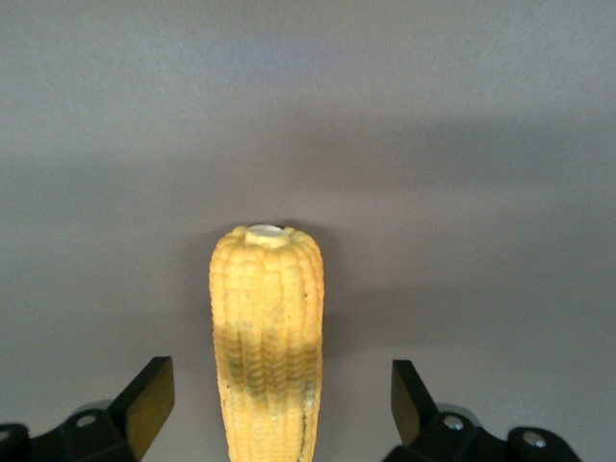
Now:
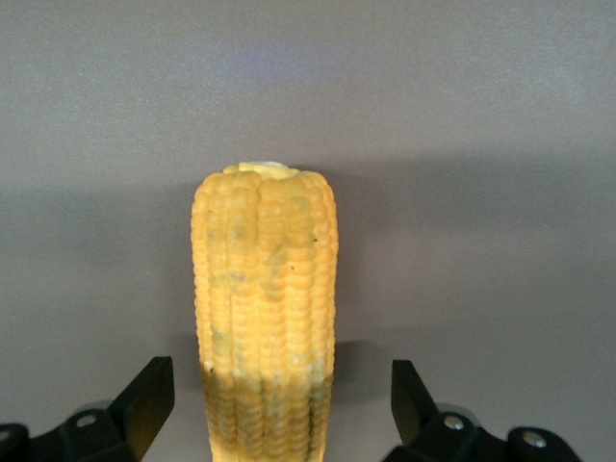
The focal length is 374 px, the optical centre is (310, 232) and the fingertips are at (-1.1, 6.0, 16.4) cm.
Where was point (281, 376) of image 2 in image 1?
[281, 393]
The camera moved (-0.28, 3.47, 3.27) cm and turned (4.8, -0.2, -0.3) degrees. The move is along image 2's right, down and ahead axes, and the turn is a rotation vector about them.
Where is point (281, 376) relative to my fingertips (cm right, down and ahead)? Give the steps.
Match in image 1: (281, 393)
Lens distortion: small
Corrected for the turn = (281, 393) rotated by (-4.8, 0.2, 0.3) degrees = (280, 431)
Shift in y = 431 - 376 = 55 px
Pixels from centre = 431 - 232 = 199 px
Depth = (focal length × move down - pixels from centre × move ahead) / shift = (374 × 3.47 - 199 × 3.27) / 55 = (1297.78 - 650.73) / 55 = 647.05 / 55 = 11.8 cm
Right of the camera = (x - centre x) × depth / focal length = (281 - 310) × 11.8 / 374 = -0.9 cm
Down from the camera = (y - centre y) × depth / focal length = (376 - 232) × 11.8 / 374 = 4.5 cm
From the fingertips = (right, down, depth) - fingertips = (-0.9, 4.5, 11.8) - (-1.1, 6.0, 16.4) = (0.2, -1.5, -4.6) cm
Would closing now pinch that exact spot? no
